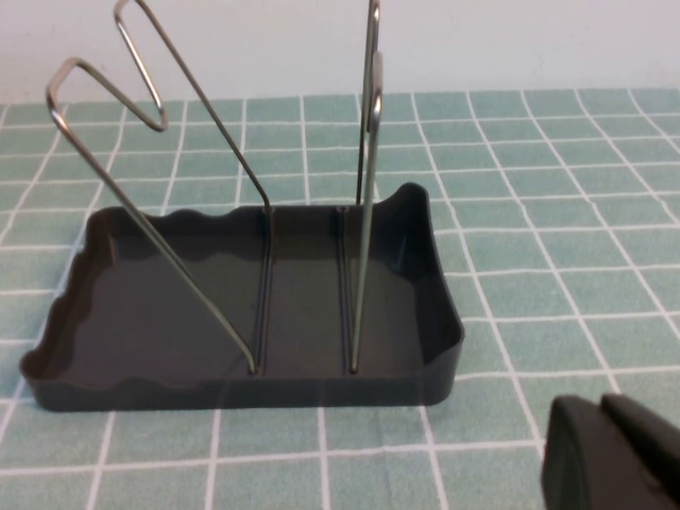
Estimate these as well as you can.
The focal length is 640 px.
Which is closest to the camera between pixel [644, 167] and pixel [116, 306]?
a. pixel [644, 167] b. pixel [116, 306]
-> b
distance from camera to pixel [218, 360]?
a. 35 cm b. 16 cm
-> a
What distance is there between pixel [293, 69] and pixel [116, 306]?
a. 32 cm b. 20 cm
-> a
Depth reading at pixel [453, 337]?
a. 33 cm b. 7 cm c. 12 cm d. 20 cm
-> a
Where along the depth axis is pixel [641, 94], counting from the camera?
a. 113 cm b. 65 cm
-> b
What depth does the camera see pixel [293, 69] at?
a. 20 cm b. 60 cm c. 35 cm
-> b
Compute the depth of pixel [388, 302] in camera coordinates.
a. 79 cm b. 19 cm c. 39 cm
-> c
